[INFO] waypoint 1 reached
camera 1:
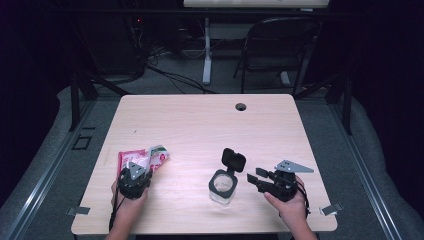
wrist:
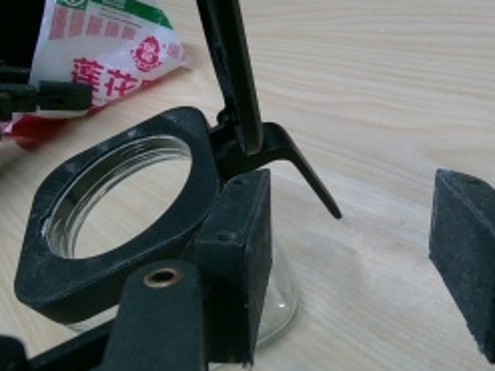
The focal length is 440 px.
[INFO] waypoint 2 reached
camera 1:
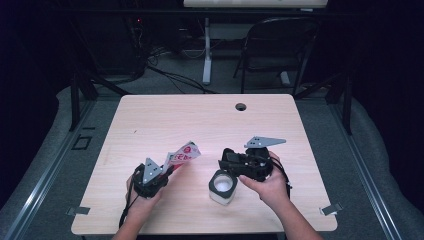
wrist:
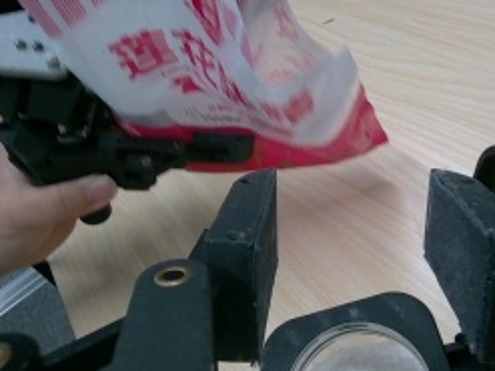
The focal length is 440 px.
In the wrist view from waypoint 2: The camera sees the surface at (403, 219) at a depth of 288 millimeters.
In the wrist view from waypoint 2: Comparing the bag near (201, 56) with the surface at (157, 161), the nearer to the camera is the bag near (201, 56).
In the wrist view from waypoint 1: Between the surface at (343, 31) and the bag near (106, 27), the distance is 190 millimeters.
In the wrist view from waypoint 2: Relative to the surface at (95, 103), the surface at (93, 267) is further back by 141 millimeters.
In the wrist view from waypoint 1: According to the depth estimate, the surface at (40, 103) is 364 millimeters from the camera.
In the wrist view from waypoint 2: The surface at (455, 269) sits 82 millimeters from the camera.
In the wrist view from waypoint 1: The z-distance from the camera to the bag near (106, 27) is 368 millimeters.
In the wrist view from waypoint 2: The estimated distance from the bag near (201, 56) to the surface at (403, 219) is 177 millimeters.
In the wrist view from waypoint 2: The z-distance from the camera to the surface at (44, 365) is 66 millimeters.
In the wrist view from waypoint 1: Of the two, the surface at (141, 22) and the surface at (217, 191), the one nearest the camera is the surface at (217, 191).
